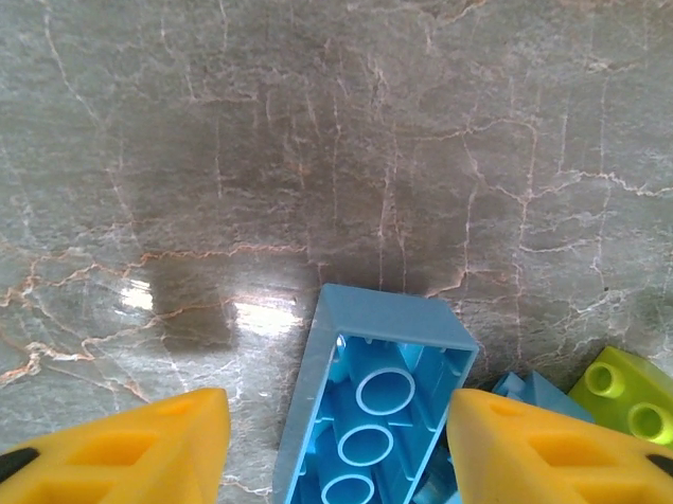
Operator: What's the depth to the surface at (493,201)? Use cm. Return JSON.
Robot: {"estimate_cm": 10.0}
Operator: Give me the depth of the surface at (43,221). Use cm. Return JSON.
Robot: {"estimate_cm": 8.6}
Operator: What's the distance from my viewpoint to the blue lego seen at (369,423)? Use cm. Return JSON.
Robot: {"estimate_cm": 9.7}
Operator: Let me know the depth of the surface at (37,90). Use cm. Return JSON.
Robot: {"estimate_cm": 7.7}
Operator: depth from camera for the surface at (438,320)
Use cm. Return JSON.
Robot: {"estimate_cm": 9.5}
